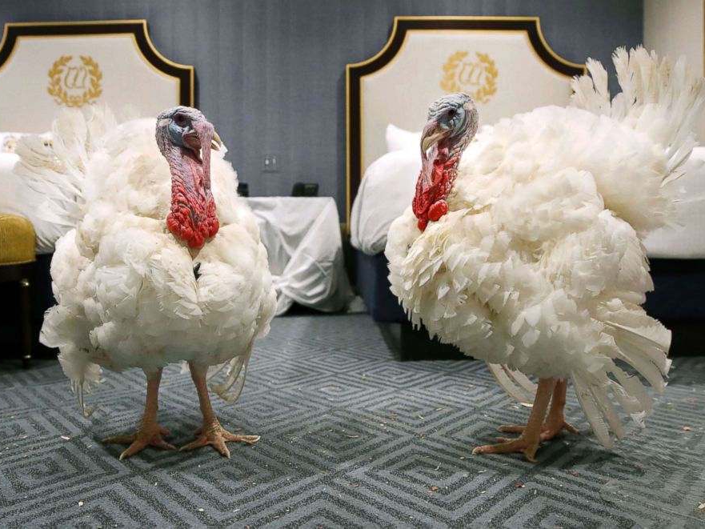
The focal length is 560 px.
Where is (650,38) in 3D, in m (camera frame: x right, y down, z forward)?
(2.33, -1.77, 4.42)

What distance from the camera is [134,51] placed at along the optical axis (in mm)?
4385

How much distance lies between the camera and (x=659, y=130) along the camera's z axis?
1.35m

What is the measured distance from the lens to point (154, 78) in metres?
4.37

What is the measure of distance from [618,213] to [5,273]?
2.11 meters

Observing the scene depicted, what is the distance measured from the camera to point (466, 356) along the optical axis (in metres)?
2.34

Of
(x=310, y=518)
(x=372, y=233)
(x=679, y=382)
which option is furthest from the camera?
(x=372, y=233)

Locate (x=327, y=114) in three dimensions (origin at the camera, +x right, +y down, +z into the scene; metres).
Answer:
(-0.20, -1.20, 4.48)

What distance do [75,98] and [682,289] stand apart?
4.32m

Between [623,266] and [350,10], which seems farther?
[350,10]

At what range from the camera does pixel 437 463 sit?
1308mm

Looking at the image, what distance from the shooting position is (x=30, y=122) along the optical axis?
4371 mm

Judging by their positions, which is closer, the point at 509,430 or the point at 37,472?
the point at 37,472

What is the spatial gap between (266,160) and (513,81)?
2.04 meters

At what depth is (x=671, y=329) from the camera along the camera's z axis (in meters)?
2.40

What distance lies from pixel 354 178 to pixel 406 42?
113 centimetres

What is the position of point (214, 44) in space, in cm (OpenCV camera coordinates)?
(-108, -173, 443)

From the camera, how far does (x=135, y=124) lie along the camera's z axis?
151 centimetres

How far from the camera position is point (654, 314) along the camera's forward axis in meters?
2.30

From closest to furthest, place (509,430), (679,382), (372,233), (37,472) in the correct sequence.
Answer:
(37,472), (509,430), (679,382), (372,233)

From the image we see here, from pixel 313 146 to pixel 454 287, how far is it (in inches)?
135

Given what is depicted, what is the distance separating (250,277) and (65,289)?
448 millimetres
